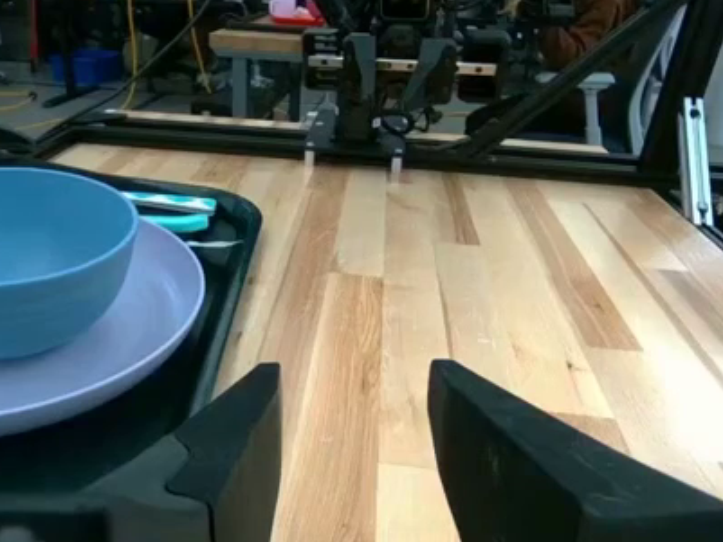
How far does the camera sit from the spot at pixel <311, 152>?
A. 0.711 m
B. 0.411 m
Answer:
A.
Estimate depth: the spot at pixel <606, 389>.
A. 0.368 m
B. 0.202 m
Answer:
A.
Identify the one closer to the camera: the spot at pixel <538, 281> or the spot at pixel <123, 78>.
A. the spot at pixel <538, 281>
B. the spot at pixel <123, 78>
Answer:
A.
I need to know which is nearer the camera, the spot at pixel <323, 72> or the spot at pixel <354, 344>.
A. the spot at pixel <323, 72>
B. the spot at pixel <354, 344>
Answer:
B.
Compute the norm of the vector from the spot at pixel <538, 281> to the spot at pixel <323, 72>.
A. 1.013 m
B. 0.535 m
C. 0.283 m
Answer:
C.
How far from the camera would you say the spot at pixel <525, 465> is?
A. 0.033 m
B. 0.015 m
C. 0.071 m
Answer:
C.
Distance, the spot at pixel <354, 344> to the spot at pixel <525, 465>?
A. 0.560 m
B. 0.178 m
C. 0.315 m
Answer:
C.
